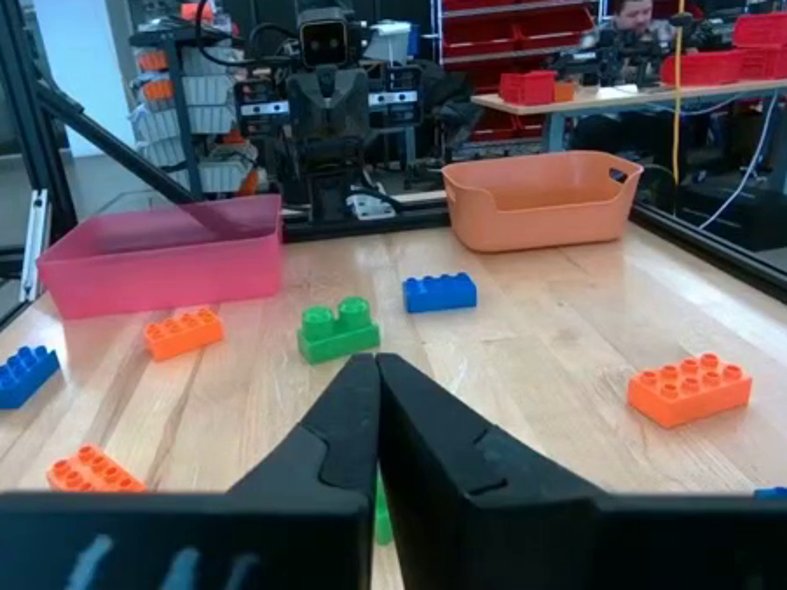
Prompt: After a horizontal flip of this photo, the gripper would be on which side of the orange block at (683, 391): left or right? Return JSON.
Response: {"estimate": "right"}

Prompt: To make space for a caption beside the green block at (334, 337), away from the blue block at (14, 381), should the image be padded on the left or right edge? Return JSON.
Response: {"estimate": "right"}

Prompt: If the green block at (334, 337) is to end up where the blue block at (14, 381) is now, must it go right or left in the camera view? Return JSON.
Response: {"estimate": "left"}

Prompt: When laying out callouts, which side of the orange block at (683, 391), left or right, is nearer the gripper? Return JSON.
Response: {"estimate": "left"}

